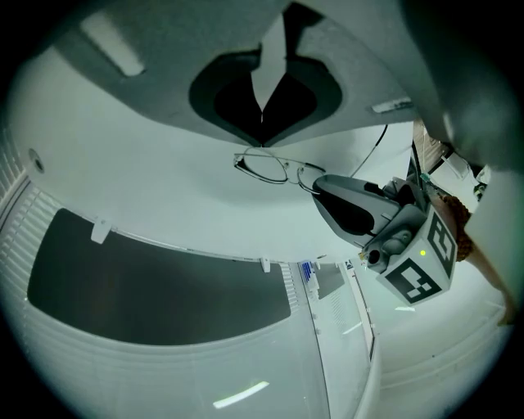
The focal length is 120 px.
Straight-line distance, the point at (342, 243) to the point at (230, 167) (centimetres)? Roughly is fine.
67
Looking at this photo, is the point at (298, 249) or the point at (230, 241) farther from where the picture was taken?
point at (298, 249)
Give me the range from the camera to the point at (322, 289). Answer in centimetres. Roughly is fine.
67
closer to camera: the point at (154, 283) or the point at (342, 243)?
point at (154, 283)
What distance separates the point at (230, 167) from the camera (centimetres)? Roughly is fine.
16
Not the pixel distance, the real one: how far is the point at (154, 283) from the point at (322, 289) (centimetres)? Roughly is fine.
86
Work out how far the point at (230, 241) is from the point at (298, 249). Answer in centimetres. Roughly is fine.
29
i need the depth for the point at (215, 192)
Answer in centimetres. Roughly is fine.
19
